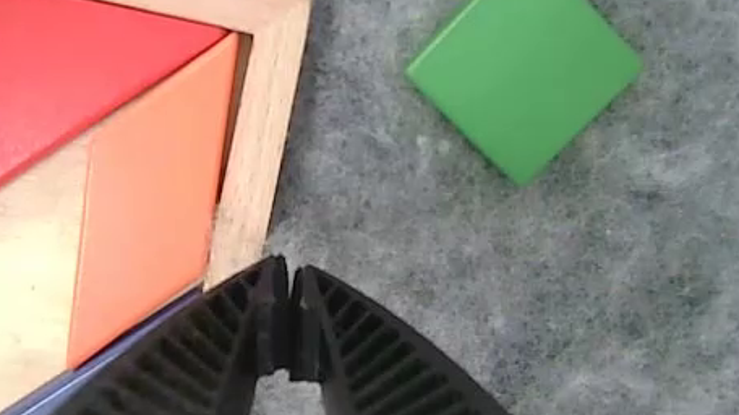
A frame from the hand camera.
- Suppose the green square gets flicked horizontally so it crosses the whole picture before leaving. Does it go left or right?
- Left.
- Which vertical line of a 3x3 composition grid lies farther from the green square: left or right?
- Left.
